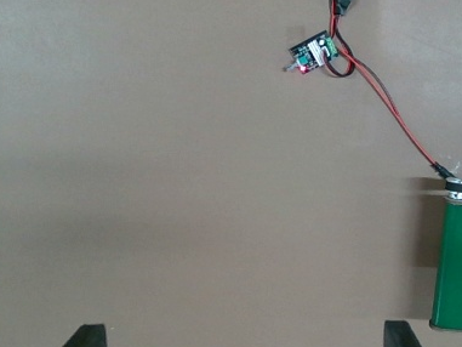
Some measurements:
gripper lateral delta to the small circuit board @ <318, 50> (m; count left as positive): -0.058
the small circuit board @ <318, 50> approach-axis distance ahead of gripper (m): 0.411
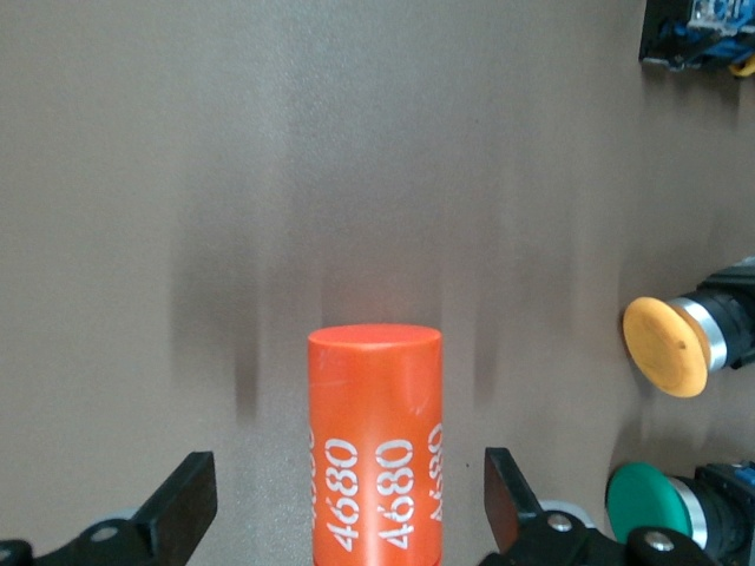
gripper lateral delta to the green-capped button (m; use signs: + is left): -0.110
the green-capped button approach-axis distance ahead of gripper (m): 0.006
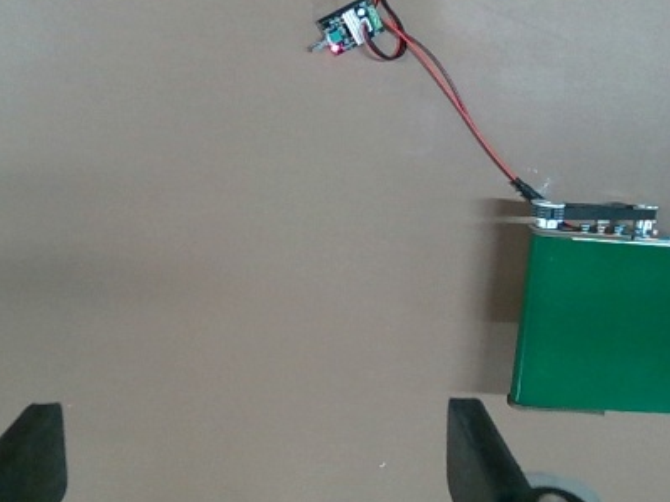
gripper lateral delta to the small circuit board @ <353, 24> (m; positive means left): -0.055
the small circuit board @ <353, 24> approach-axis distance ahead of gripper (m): 0.414
